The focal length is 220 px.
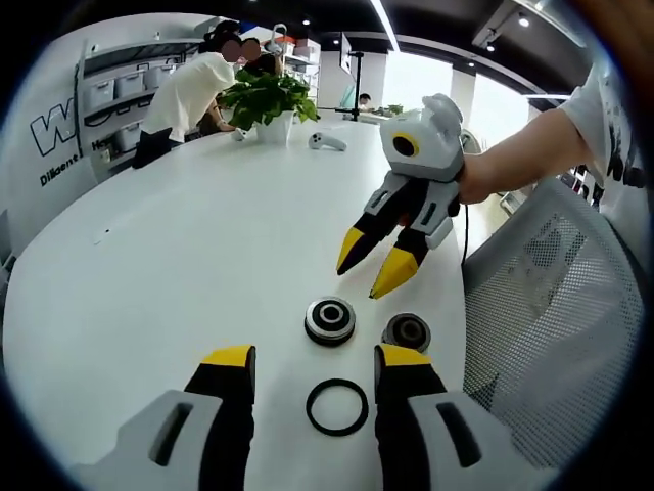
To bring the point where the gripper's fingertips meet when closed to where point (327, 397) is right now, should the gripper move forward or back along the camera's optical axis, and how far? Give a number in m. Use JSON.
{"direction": "forward", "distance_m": 0.020}

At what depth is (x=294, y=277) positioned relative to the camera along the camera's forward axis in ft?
0.756

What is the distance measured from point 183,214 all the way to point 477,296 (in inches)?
18.85

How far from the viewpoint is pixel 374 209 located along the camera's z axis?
0.222m

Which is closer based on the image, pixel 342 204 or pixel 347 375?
pixel 347 375

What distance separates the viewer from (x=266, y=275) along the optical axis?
0.752 ft

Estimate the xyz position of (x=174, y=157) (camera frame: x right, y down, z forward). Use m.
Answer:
(-0.627, -0.389, 0.678)

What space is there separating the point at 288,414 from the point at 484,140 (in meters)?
5.686

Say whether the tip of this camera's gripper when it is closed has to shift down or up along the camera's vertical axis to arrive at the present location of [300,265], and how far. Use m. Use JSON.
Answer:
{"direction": "up", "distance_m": 0.042}

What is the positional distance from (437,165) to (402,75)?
17.834 feet

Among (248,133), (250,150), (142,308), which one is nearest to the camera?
(142,308)

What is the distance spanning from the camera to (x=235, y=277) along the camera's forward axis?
0.733 feet

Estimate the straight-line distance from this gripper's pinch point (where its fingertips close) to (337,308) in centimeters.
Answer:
6.5

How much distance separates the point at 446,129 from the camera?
15.2 cm

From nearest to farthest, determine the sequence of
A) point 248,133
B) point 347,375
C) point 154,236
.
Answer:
point 347,375 < point 154,236 < point 248,133

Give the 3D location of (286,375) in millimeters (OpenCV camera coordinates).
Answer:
(-30, 98, 147)

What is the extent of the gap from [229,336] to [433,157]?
24.3cm

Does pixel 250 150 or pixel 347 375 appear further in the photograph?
pixel 250 150

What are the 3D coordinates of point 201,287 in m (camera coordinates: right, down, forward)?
(-0.134, 0.041, 0.207)

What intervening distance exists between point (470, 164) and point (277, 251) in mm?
253

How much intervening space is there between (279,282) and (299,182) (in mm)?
275

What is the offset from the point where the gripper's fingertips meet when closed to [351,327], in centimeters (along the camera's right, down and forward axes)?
(1.8, 0.5, 5.3)

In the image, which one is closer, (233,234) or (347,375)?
(347,375)

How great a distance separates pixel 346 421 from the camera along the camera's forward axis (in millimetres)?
120

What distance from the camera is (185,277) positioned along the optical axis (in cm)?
21.5

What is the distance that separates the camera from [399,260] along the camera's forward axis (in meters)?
0.174

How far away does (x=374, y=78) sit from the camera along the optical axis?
379.3cm
